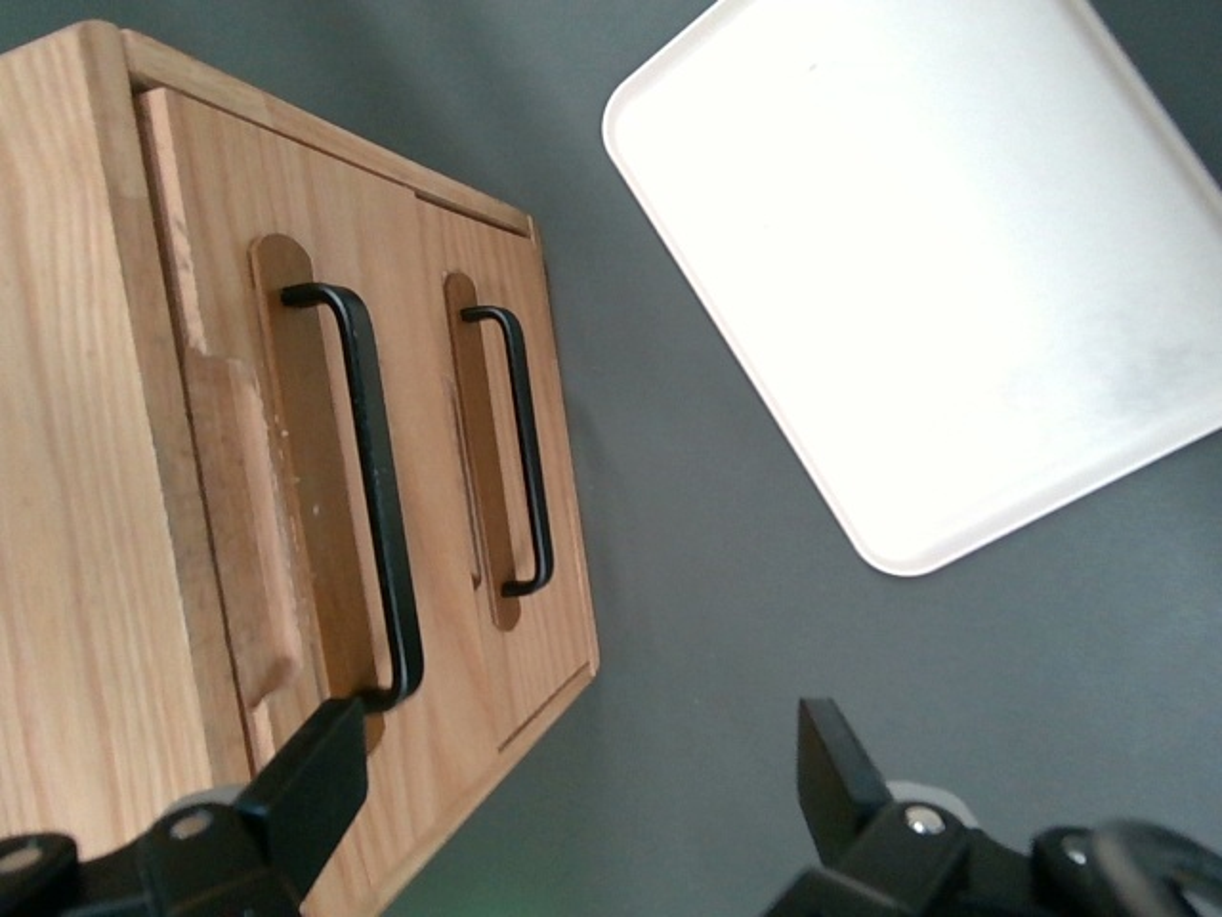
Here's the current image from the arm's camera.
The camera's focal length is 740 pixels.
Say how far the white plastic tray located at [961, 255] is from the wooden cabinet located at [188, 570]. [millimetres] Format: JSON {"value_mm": 439}
